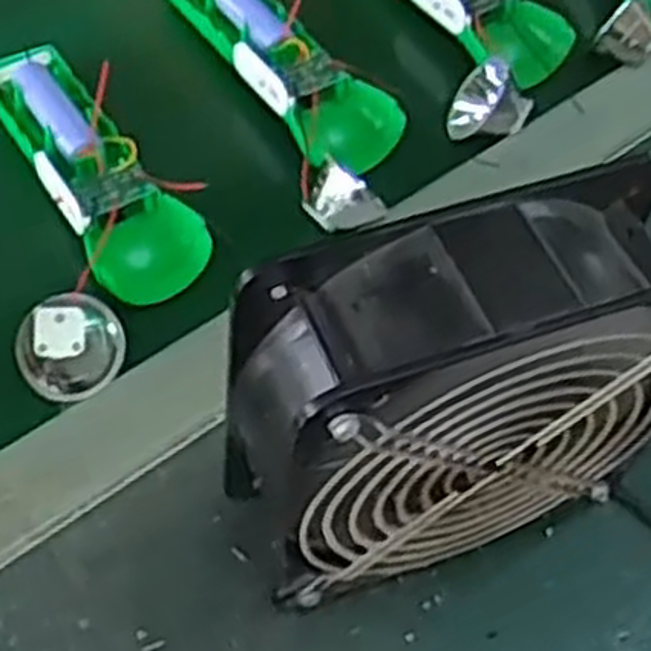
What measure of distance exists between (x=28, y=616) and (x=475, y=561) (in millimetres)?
165

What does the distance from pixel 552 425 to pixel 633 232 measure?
0.211ft

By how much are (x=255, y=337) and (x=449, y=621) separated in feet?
0.464

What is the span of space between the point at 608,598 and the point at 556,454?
7.9 centimetres

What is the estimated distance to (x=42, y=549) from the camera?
16.33 inches

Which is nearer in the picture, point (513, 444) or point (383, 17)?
point (513, 444)

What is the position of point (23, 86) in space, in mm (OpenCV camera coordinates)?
(-138, -109, 513)

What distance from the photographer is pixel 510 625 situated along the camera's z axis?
41.6 cm

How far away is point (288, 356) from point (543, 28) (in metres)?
0.271

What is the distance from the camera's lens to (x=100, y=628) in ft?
1.312

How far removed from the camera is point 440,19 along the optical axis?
0.553 metres

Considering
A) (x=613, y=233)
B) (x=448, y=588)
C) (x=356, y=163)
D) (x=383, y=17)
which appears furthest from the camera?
(x=383, y=17)

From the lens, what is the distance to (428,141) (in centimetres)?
55.7

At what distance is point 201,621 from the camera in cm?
40.5

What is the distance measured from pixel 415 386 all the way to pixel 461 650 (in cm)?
14.1

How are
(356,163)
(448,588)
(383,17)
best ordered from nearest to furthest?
1. (448,588)
2. (356,163)
3. (383,17)

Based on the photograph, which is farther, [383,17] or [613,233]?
[383,17]

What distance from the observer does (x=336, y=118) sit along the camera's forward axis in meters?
0.523

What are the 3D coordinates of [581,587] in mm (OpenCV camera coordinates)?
(95, 97, 427)

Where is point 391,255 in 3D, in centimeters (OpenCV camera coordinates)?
(1.9, -2.0, 32.5)

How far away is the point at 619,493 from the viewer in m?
0.448

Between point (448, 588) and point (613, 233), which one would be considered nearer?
point (613, 233)

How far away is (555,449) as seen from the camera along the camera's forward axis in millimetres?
378
